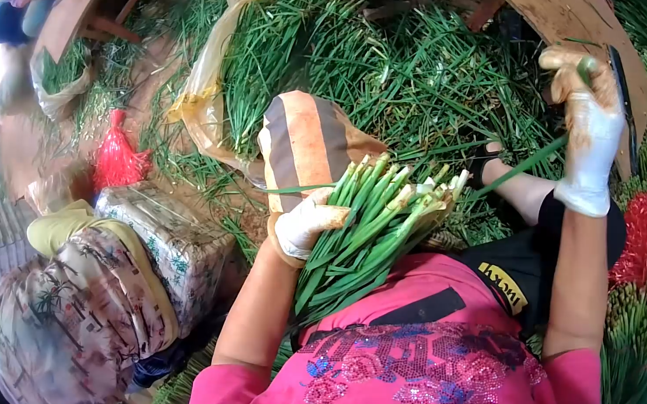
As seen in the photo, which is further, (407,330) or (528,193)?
(528,193)

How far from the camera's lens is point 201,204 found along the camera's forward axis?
0.863 m

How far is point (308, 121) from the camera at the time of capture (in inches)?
14.10

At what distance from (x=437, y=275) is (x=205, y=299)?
0.711 m

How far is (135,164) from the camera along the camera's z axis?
0.851 meters

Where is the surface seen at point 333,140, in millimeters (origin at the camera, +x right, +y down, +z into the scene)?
(14, -86, 365)

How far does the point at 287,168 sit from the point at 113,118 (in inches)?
39.24

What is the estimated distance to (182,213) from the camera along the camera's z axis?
800mm

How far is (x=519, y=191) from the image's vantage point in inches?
17.61

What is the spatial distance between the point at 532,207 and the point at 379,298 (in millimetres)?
378

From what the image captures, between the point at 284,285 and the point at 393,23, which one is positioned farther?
the point at 393,23

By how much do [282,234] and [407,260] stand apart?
16.9 cm

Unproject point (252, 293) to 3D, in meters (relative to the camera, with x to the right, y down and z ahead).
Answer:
(-0.087, 0.113, 0.308)

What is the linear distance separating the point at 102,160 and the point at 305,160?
105.1cm

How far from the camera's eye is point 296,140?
35.7 centimetres

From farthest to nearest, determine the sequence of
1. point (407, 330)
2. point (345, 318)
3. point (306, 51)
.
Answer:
point (306, 51)
point (345, 318)
point (407, 330)

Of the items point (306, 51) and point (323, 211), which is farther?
point (306, 51)

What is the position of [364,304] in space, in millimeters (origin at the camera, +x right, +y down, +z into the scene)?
(49, 120, 296)

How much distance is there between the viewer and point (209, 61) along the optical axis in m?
0.632

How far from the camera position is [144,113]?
841 millimetres

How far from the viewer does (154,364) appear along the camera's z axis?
0.543 m

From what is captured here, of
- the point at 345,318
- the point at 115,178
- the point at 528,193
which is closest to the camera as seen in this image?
the point at 345,318

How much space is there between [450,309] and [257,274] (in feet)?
0.752
